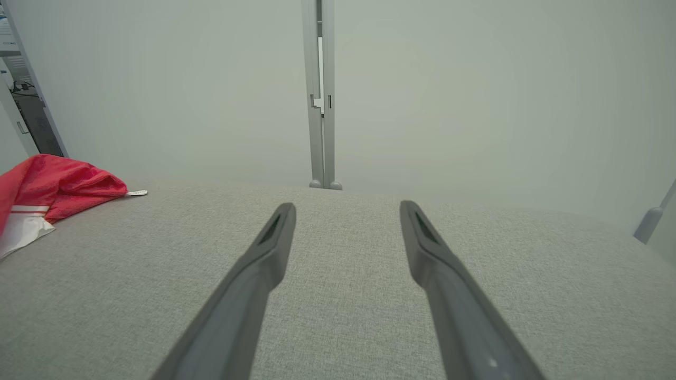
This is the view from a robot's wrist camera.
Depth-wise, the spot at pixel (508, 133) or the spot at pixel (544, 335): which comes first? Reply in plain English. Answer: The closer one is the spot at pixel (544, 335).
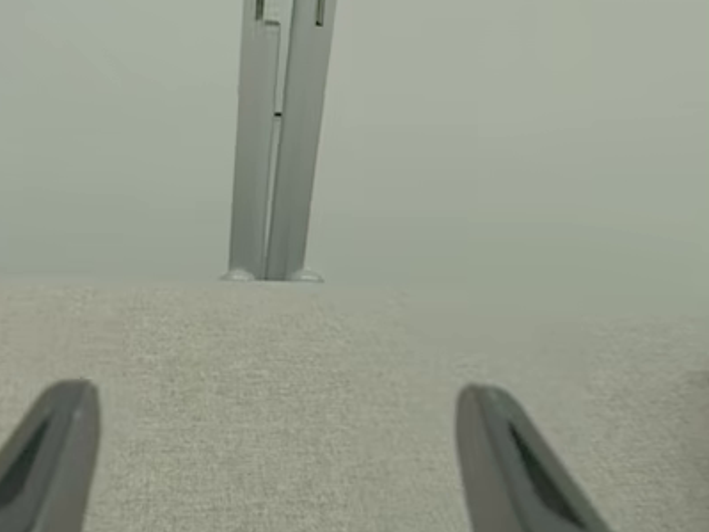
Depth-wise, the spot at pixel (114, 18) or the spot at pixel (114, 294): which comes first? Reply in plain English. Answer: The closer one is the spot at pixel (114, 294).
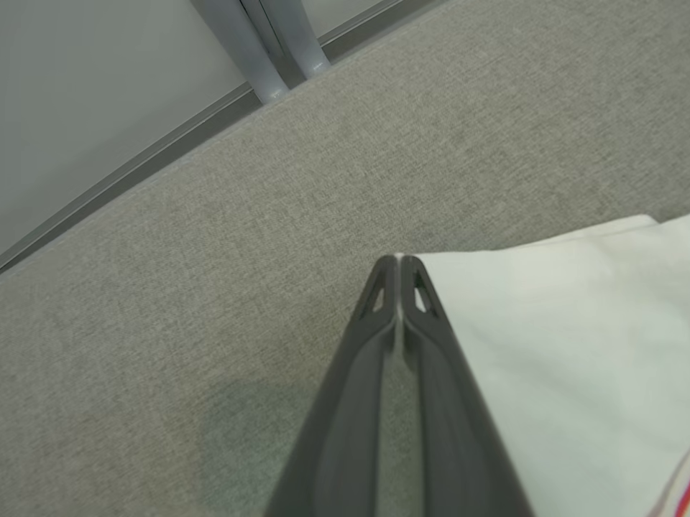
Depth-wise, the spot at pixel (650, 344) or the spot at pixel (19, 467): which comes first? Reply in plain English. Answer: The closer one is the spot at pixel (650, 344).
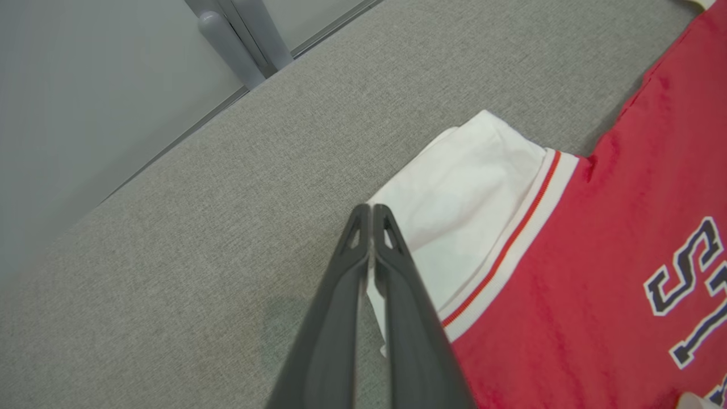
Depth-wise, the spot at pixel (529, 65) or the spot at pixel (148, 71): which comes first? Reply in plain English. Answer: The closer one is the spot at pixel (529, 65).
